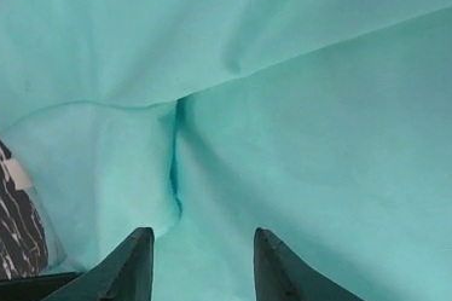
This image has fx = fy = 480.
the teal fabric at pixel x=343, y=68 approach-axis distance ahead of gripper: 7.5 cm
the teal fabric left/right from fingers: right: 5.7 cm
